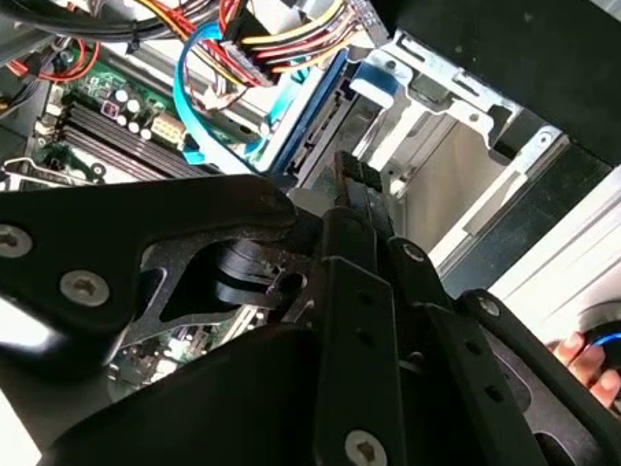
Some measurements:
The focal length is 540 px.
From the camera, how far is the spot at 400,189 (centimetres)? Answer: 38.7
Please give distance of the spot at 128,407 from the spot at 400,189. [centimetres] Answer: 33.8
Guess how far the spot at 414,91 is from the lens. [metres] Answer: 0.199
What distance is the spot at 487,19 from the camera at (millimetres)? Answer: 161
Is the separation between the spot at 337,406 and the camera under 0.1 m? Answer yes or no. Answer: yes
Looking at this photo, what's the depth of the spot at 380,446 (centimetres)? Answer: 6.6
